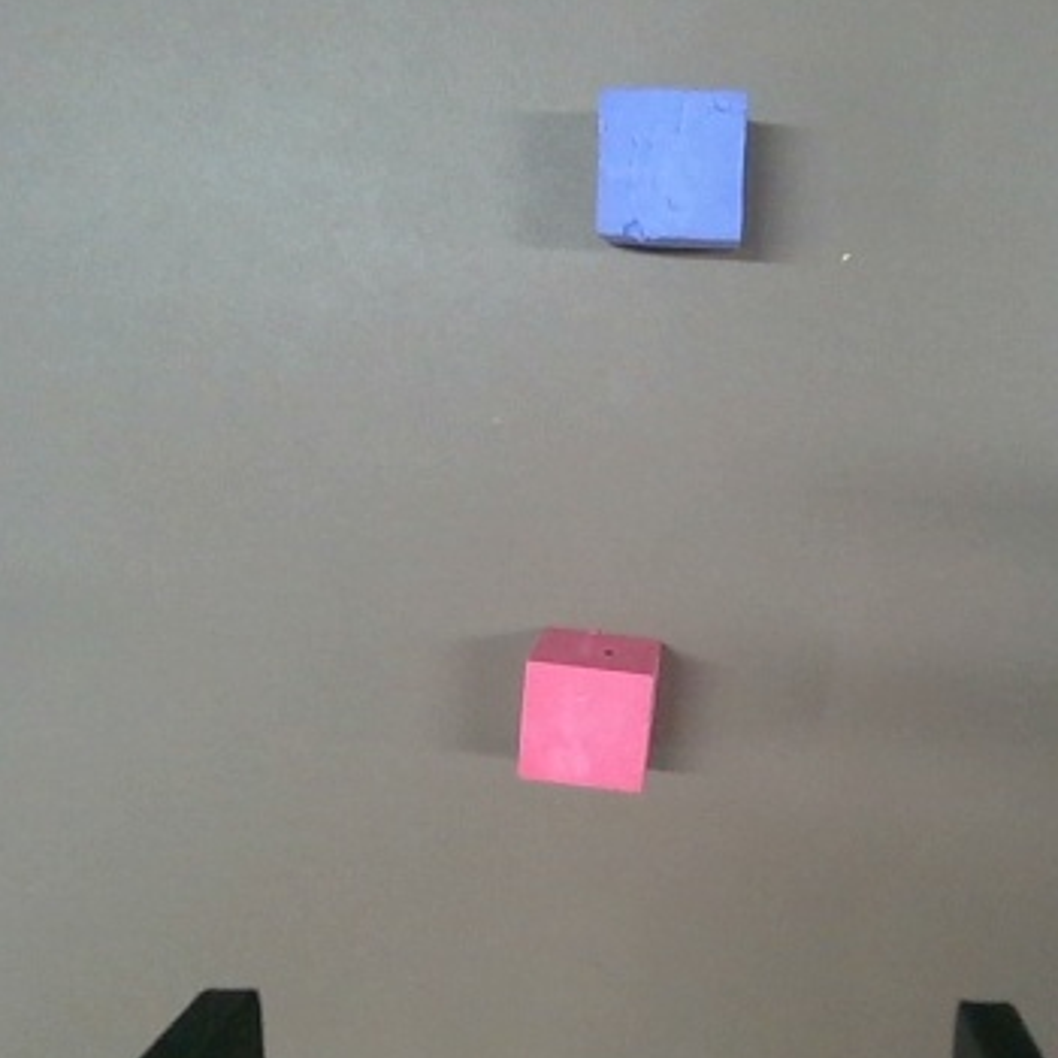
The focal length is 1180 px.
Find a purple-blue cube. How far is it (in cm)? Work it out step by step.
Location: (669, 143)
Edge pixels: (669, 247), (674, 90)
Size in pixels = sqrt((674 - 669)^2 + (247 - 90)^2) = 157 px
Actual size ≈ 6.2 cm
Distance from the camera = focal length * actual size / size in pixels = 1180 * 6.2 / 157 = 46.6 cm
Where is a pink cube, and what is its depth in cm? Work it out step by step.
Location: (590, 684)
Edge pixels: (578, 785), (597, 632)
Size in pixels = sqrt((597 - 578)^2 + (785 - 632)^2) = 154 px
Actual size ≈ 7.6 cm
Distance from the camera = focal length * actual size / size in pixels = 1180 * 7.6 / 154 = 58.2 cm
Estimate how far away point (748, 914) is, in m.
0.633
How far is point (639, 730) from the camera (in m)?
0.548
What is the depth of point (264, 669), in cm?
60.6
